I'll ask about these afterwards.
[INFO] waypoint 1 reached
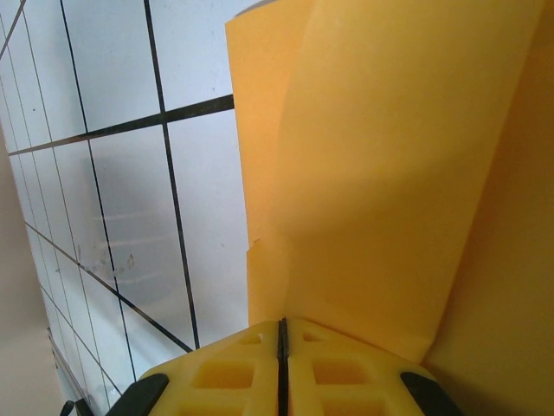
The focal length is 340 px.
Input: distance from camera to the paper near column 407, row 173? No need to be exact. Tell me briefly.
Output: Somewhere near 6 cm.
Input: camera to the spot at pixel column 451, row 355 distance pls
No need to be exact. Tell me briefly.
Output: 6 cm, roughly.
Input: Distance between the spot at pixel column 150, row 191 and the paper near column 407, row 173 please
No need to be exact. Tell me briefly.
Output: It's about 12 cm.
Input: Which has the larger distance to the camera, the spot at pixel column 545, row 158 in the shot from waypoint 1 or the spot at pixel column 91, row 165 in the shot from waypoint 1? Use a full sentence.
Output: The spot at pixel column 91, row 165 in the shot from waypoint 1 is the farther one.
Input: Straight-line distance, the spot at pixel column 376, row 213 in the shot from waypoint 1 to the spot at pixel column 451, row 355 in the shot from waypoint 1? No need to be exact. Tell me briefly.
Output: Just about 3 cm.
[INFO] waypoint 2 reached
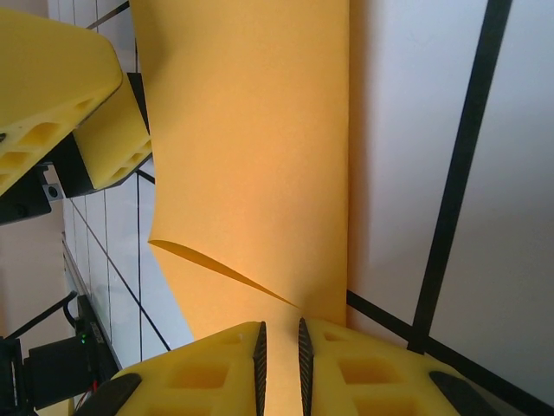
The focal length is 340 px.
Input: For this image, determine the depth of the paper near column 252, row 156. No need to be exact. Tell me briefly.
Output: About 10 cm from the camera.
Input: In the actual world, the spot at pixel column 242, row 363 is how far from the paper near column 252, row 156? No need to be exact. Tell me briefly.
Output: Somewhere around 6 cm.
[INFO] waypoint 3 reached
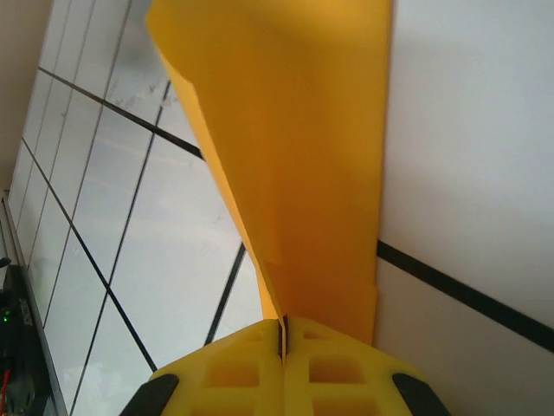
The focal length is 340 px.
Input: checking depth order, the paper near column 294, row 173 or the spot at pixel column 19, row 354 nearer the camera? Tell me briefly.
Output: The paper near column 294, row 173.
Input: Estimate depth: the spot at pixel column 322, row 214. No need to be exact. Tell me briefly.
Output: Its depth is about 10 cm.
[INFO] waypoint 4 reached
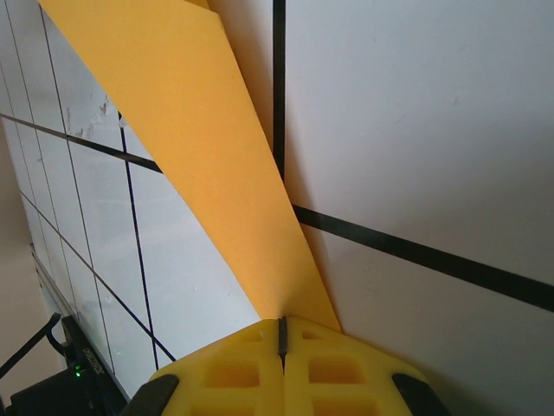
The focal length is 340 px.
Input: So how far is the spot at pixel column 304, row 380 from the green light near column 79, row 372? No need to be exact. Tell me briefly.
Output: roughly 34 cm
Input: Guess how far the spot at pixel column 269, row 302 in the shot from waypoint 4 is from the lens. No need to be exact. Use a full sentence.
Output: The camera is 10 cm from the spot at pixel column 269, row 302 in the shot from waypoint 4.
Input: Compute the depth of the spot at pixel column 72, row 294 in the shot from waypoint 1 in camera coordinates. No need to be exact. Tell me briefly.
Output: Looks like 34 cm.
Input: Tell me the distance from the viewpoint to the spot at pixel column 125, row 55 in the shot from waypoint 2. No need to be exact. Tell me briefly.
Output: Roughly 22 cm from the viewpoint.
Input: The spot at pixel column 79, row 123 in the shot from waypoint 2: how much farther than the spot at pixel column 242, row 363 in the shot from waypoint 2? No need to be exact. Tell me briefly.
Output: About 4 cm further away.
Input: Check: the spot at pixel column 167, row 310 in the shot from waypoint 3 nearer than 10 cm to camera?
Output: no
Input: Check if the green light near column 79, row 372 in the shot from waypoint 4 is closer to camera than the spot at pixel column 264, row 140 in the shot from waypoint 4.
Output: no
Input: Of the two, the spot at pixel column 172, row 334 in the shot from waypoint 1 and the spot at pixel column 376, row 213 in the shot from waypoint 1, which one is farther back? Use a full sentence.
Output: It would be the spot at pixel column 172, row 334 in the shot from waypoint 1.
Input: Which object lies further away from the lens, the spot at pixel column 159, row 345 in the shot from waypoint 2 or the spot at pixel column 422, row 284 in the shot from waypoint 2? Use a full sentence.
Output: The spot at pixel column 159, row 345 in the shot from waypoint 2, it's more distant.
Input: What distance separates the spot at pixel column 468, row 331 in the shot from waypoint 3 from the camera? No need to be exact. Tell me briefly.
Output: That's 7 cm.
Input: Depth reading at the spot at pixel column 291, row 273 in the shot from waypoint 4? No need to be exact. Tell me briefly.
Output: 9 cm, roughly.
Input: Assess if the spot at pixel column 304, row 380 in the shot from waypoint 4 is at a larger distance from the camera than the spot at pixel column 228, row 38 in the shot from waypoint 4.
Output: no
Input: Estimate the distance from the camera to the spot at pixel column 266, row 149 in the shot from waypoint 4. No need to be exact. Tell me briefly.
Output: Looks like 8 cm.
